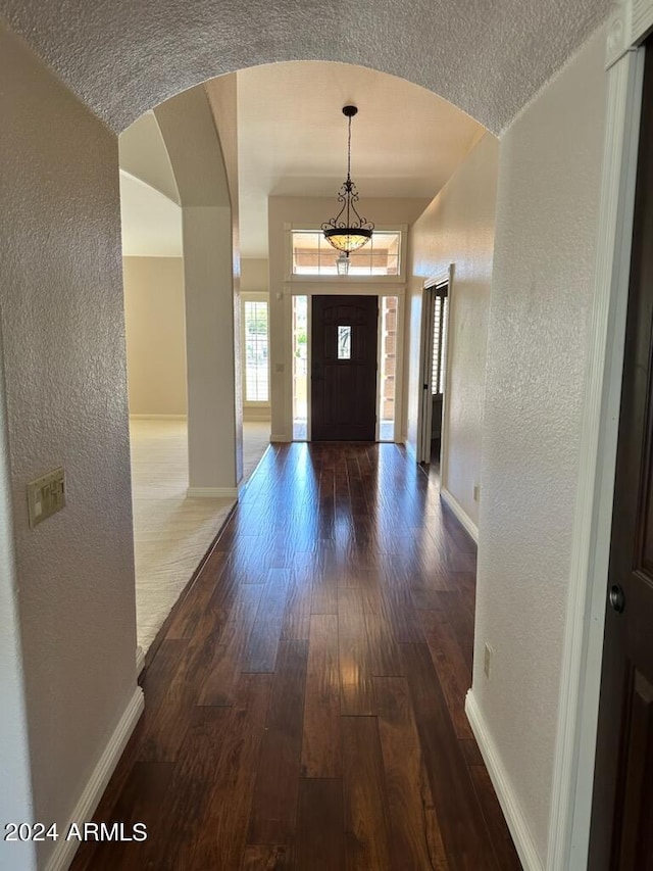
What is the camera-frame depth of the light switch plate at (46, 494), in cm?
136.7
